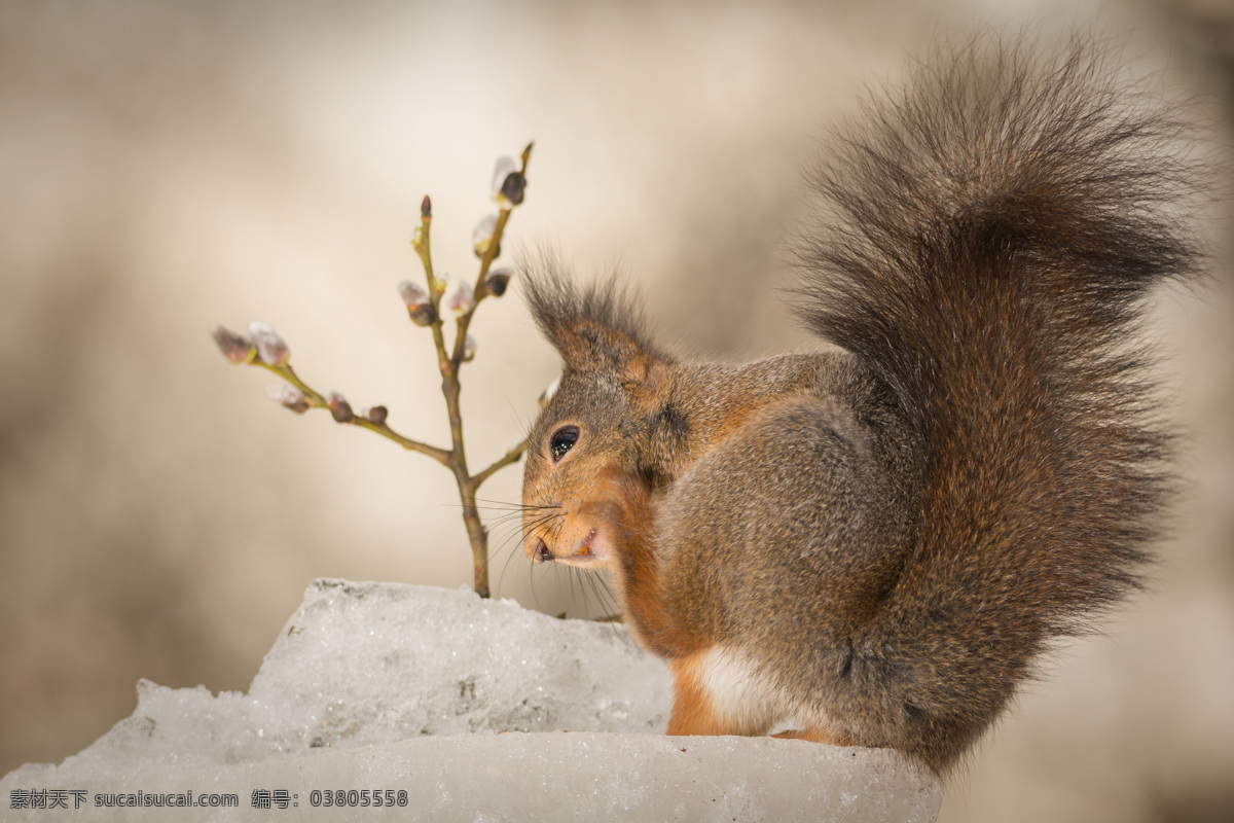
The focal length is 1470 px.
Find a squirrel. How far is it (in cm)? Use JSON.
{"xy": [897, 422], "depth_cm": 38.2}
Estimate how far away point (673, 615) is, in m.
0.379
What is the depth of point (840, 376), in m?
0.395
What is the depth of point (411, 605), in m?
0.455
